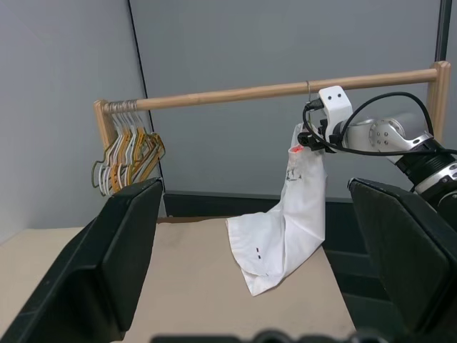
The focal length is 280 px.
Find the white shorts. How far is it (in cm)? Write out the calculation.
Position in the image: (285, 229)
Edge pixels: (243, 274), (323, 165)
Size in the image = sqrt((323 - 243)**2 + (274 - 165)**2) = 135 px
True size ~ 25.7 cm
Distance from the camera = focal length * true size / size in the image = 280 * 25.7 / 135 = 53.3 cm
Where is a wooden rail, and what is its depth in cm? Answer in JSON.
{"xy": [236, 93], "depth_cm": 68.9}
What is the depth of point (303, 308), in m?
0.416
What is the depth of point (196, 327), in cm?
40.1
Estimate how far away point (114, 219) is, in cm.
7.0
